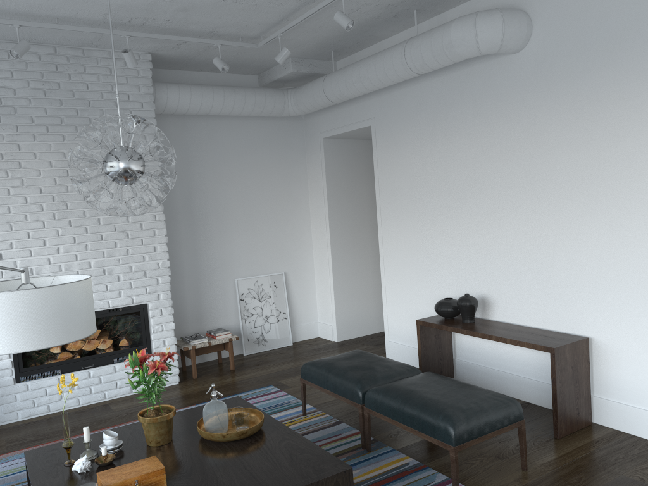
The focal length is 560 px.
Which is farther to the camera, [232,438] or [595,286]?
[595,286]

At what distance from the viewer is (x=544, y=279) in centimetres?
420

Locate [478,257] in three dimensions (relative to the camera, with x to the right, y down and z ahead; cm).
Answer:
(130, 12, 473)

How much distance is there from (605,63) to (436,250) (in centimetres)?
210

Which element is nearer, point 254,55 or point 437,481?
point 437,481

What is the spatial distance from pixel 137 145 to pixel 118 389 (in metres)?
3.22

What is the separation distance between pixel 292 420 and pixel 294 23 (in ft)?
10.4

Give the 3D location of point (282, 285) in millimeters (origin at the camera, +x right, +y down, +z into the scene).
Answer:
(-500, 507, 6764)

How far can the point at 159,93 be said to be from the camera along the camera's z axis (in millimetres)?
5496

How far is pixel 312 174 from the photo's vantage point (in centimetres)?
686

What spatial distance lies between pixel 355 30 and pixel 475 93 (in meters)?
1.31

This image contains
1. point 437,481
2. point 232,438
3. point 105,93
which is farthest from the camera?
point 105,93

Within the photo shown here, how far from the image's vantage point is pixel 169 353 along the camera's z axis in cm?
315

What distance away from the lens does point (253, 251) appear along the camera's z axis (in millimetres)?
6592

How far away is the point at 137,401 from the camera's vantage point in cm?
511

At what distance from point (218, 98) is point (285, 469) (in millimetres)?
4148

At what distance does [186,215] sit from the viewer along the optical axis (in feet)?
20.2

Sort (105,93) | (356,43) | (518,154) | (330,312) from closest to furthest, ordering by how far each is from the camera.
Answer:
(518,154) < (105,93) < (356,43) < (330,312)

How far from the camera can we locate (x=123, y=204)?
316 cm

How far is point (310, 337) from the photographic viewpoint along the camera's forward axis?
7.02 m

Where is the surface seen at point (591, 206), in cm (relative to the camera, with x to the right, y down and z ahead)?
(182, -25, 383)

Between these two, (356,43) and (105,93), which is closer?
(105,93)

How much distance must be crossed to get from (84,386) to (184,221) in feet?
6.49
